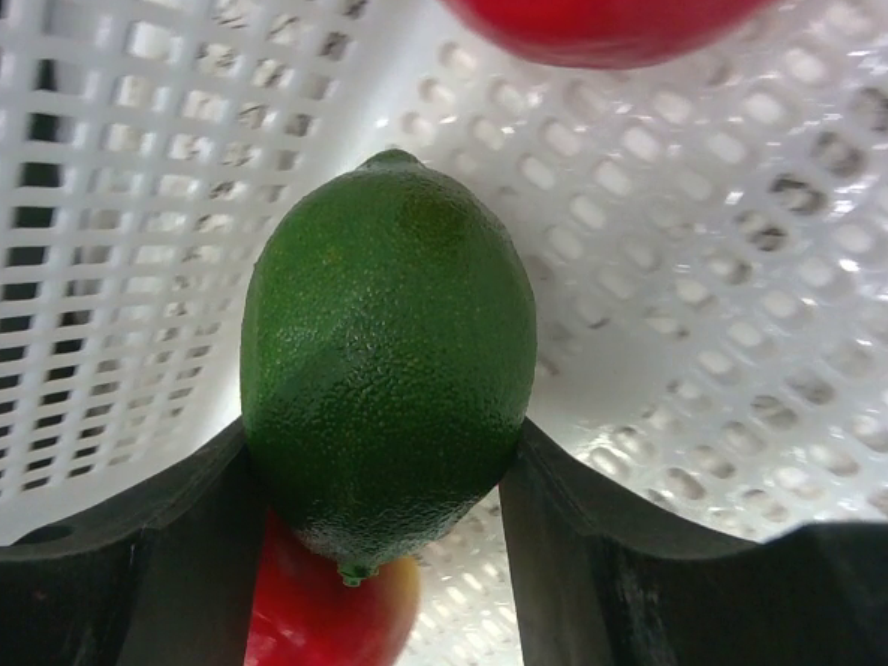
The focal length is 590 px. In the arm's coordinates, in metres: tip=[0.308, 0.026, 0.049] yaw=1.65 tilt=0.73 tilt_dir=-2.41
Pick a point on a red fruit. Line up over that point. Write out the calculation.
Red fruit: pixel (560, 24)
Where the gripper would land: (388, 423)
Offset right in the picture ≈ 0.044 m
Offset up in the picture ≈ 0.083 m
Picture right, in the arm's axes = (cos(yaw), sin(yaw)) = (cos(1.65), sin(1.65)) = (-0.079, 0.997)
Picture up, in the arm's axes = (-sin(yaw), cos(yaw)) = (-0.997, -0.079)
Move = offset right · picture right + offset up · picture up = 0.044 · (-0.079, 0.997) + 0.083 · (-0.997, -0.079) = (-0.086, 0.037) m
Goal = tip + move = (0.308, 0.026) + (-0.086, 0.037) = (0.222, 0.063) m
Length of the move = √((-0.086)² + 0.037²) = 0.094 m
Lined up before moving (within 0.02 m)? 0.094 ≥ 0.02, so no
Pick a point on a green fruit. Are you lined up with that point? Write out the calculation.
Green fruit: pixel (387, 371)
Where the gripper would land: (388, 423)
Offset right in the picture ≈ 0.022 m
Offset up in the picture ≈ 0.030 m
Picture right, in the arm's axes = (cos(yaw), sin(yaw)) = (cos(1.65), sin(1.65)) = (-0.079, 0.997)
Picture up, in the arm's axes = (-sin(yaw), cos(yaw)) = (-0.997, -0.079)
Move = offset right · picture right + offset up · picture up = 0.022 · (-0.079, 0.997) + 0.030 · (-0.997, -0.079) = (-0.032, 0.020) m
Goal = tip + move = (0.308, 0.026) + (-0.032, 0.020) = (0.276, 0.046) m
Length of the move = √((-0.032)² + 0.020²) = 0.038 m
Lined up (within 0.02 m)? 0.038 ≥ 0.02, so no
